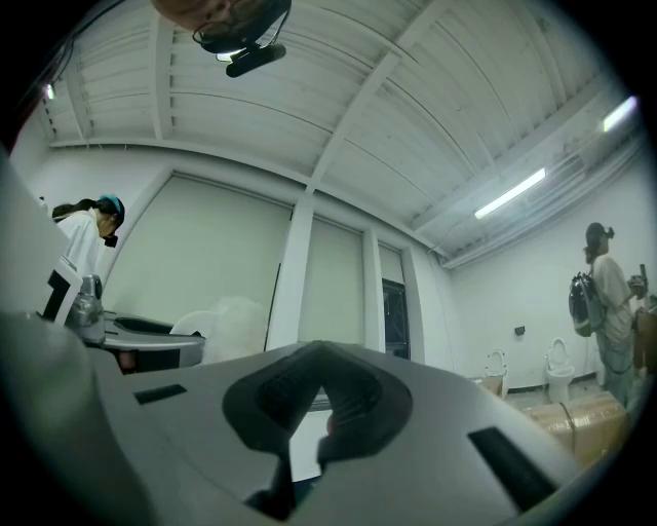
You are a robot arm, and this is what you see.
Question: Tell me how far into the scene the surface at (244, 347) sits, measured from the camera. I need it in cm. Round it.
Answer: around 13 centimeters

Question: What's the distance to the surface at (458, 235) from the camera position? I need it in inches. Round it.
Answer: around 93 inches

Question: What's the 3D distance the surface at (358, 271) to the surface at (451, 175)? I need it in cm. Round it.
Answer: around 169 centimeters

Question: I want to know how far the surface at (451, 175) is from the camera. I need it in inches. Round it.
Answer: around 57 inches

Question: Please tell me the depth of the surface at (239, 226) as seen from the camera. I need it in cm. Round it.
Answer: around 137 centimeters

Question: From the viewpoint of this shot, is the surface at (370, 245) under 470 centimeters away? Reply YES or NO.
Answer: YES

